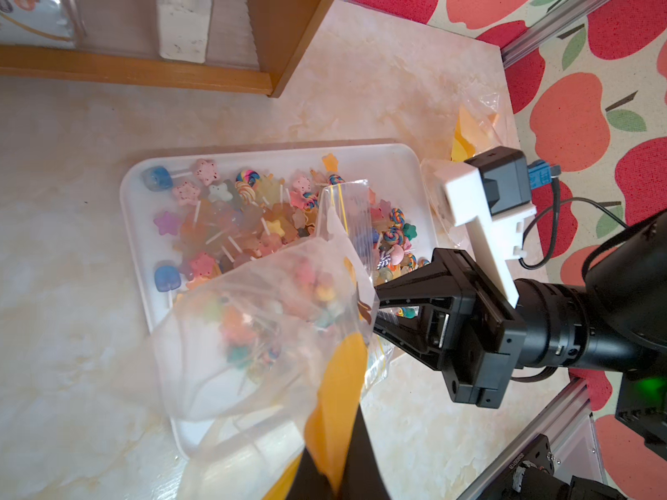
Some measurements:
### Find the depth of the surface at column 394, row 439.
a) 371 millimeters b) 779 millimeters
a

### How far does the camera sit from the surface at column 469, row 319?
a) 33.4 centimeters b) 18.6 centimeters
b

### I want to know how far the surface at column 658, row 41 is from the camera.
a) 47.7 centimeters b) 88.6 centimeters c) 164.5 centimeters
a

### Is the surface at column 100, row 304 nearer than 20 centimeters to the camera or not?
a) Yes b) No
b

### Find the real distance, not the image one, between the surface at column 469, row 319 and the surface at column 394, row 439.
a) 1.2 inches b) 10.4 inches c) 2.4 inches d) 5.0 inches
b

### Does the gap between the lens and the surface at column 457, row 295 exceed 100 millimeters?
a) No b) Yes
b

